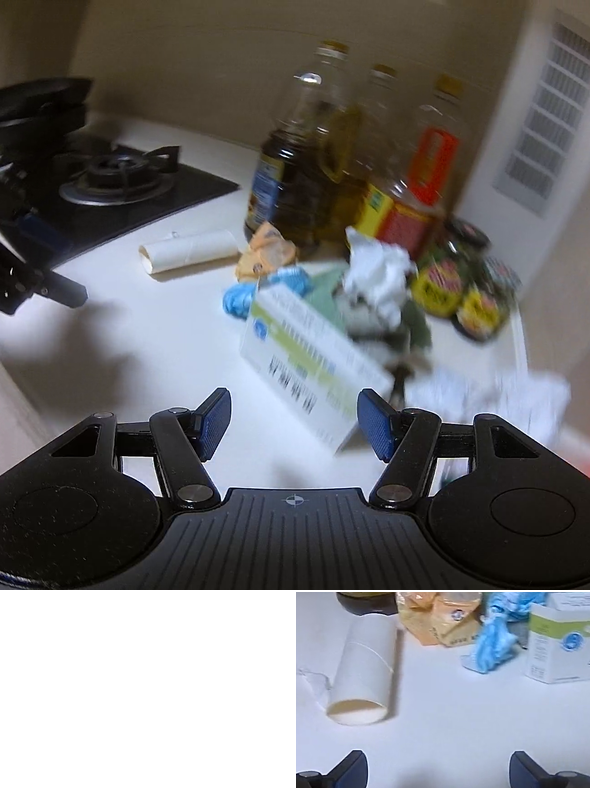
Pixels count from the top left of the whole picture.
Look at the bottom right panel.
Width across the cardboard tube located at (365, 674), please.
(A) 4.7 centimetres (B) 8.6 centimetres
A
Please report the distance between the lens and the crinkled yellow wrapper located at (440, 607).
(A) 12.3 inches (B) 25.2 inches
A
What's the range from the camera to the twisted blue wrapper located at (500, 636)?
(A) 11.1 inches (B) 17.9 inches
A
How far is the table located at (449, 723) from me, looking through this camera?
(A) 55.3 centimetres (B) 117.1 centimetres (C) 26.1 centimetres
C
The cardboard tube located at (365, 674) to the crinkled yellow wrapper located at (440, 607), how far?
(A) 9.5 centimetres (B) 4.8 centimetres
A
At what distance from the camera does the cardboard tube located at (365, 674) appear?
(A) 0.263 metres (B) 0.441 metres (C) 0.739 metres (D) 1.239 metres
A
